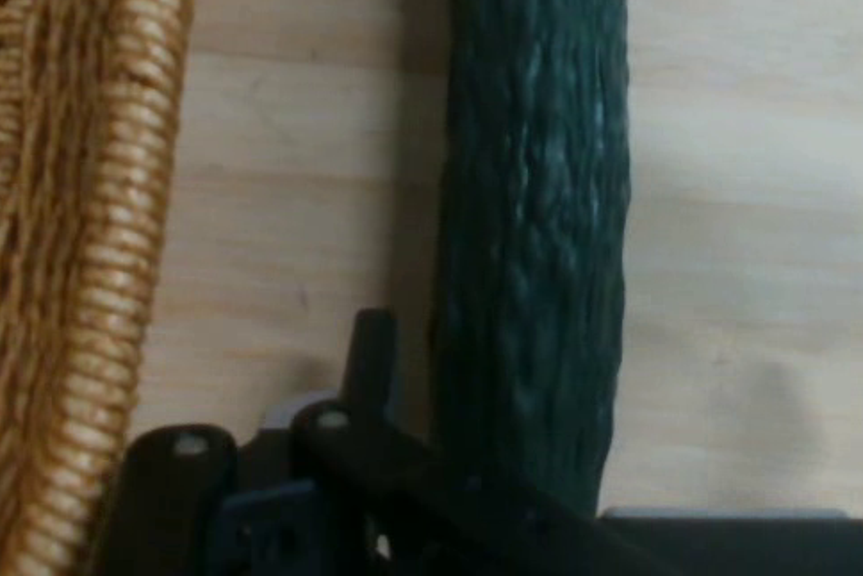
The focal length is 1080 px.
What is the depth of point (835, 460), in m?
0.213
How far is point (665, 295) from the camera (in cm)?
21.9
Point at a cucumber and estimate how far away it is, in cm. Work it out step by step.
Position in the image: (535, 173)
Opposite edges: (448, 114), (626, 117)
Size in the image = √((626 − 448)² + (117 − 114)²) = 178 px
Real size ≈ 3.3 cm
Distance = focal length × real size / size in the image = 1080 × 3.3 / 178 = 20.0 cm
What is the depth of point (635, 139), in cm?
22.6
